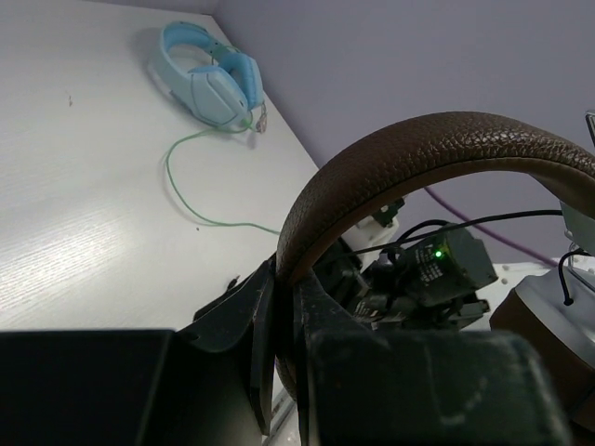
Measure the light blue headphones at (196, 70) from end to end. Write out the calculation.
Physical size ≈ 19.0 cm
Endpoints: (157, 46), (255, 107)
Size in the image = sqrt((255 - 157)^2 + (107 - 46)^2) = 115 px
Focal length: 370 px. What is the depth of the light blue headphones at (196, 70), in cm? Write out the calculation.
Distance = focal length * physical size / size in the image = 370 * 19.0 / 115 = 61.1 cm
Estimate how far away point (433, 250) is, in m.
0.291
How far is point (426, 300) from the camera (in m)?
0.302
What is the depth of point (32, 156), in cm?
43.3
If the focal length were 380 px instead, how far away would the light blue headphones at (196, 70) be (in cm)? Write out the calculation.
Distance = focal length * physical size / size in the image = 380 * 19.0 / 115 = 62.8 cm
